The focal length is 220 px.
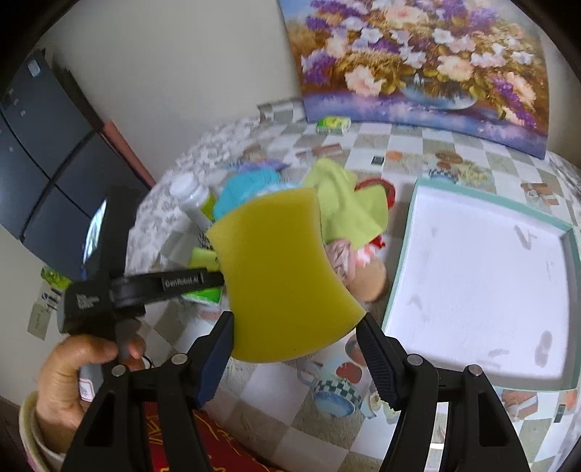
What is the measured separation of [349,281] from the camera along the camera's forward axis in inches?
9.01

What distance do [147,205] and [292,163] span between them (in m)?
0.48

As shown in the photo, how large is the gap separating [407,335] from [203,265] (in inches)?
9.61

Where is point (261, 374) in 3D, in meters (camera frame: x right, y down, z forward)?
(-0.037, 0.136, 0.228)

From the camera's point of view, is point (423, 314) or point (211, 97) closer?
point (423, 314)

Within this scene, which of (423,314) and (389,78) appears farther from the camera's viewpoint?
(389,78)

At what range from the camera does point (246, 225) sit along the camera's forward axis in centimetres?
11.7

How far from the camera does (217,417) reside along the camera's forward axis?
205mm

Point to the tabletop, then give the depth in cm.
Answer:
(301, 410), 19.4 cm

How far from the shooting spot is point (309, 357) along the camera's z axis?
0.22 meters

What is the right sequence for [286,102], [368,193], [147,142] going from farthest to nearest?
[147,142], [286,102], [368,193]

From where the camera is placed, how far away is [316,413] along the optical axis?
0.616 feet

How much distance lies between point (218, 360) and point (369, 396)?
174mm

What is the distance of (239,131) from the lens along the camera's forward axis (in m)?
0.60

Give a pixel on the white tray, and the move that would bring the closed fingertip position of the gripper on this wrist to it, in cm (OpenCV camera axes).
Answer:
(483, 290), offset (21.4, 0.3, 5.6)

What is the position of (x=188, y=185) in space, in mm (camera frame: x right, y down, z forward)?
(-165, -109, 308)

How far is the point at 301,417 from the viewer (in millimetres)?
189

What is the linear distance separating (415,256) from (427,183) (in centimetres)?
10.9

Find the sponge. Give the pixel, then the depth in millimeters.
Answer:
(279,275), 108 millimeters

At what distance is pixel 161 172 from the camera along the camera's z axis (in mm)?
1274
